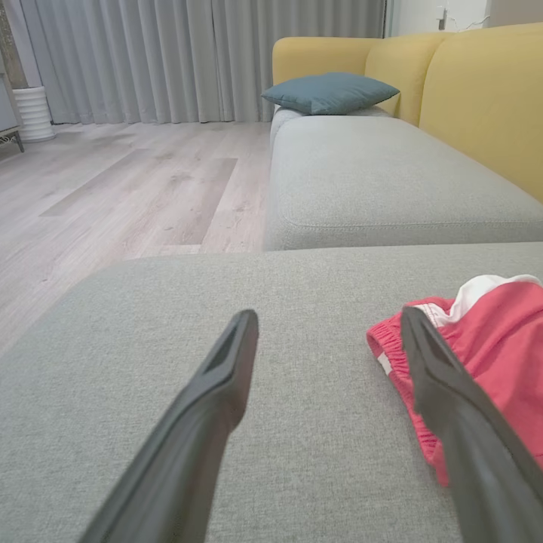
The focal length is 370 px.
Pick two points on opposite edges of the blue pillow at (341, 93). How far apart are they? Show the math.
Real size ≈ 63.2 cm
Edges: (262, 93), (396, 93)
Size in pixels = 396 - 262 = 134 px
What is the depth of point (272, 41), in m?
3.145
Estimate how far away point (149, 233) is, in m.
1.368
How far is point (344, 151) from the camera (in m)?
0.945
